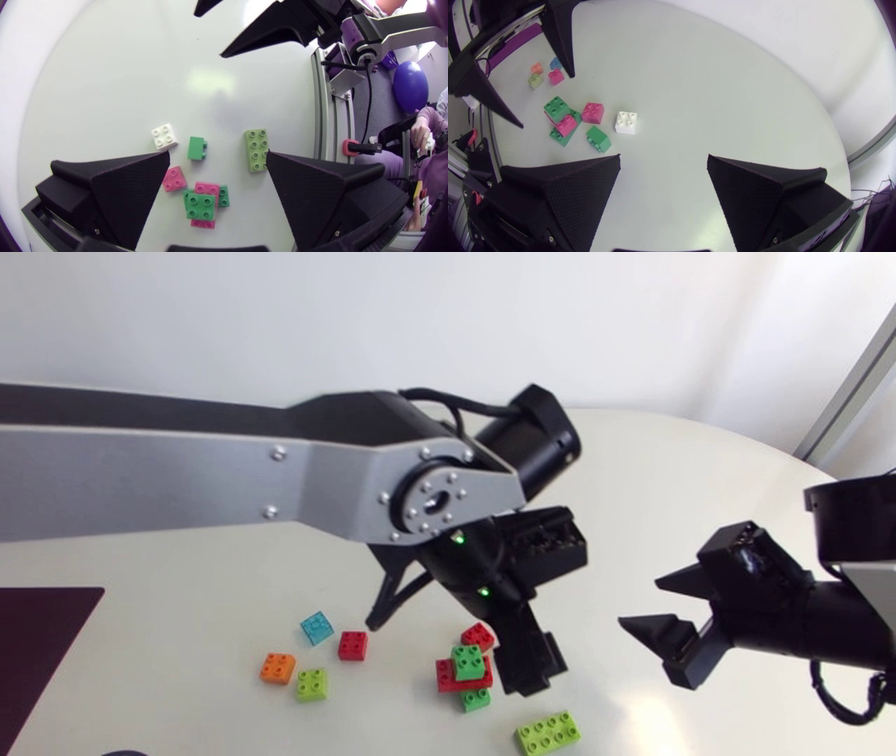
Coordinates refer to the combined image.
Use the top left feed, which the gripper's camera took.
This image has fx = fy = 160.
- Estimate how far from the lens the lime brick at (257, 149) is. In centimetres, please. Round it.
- 22 cm
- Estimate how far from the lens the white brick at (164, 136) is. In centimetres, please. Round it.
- 23 cm
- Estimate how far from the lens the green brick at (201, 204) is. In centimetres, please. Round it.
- 16 cm
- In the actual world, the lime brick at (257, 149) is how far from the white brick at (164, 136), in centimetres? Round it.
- 14 cm
